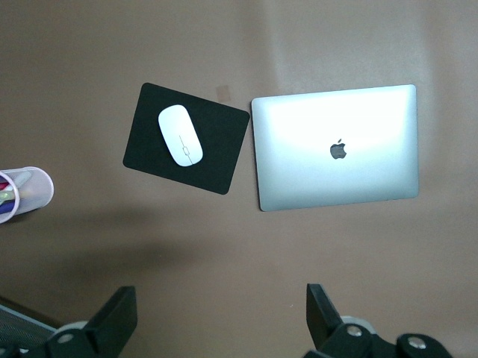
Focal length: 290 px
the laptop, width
Looks like 209 mm.

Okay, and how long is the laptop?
I'd say 303 mm.

